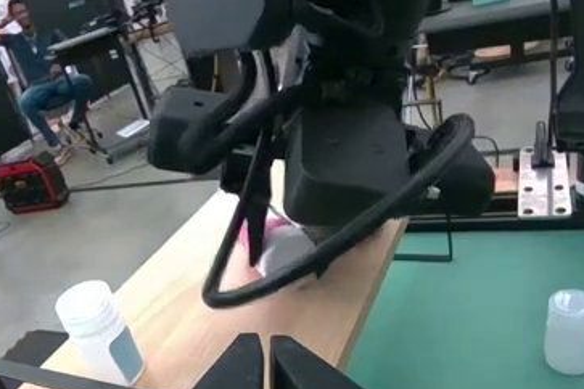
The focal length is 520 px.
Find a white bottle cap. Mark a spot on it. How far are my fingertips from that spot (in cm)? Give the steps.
Where the fingertips would meet: pixel (267, 356), depth ≈ 11.0 cm
White bottle cap: pixel (573, 315), depth ≈ 37.9 cm
Ahead = object depth - fingertip depth = 37.9 - 11.0 = 26.9 cm
Right of the fingertips ≈ 25.0 cm
Down from the fingertips ≈ 1.8 cm
Straight-line distance = sqrt(ahead^2 + right^2 + down^2) = sqrt(26.9^2 + 25.0^2 + 1.8^2) = 36.8 cm
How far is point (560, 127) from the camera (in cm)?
49.1
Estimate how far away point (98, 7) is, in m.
3.867
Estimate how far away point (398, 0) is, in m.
0.221
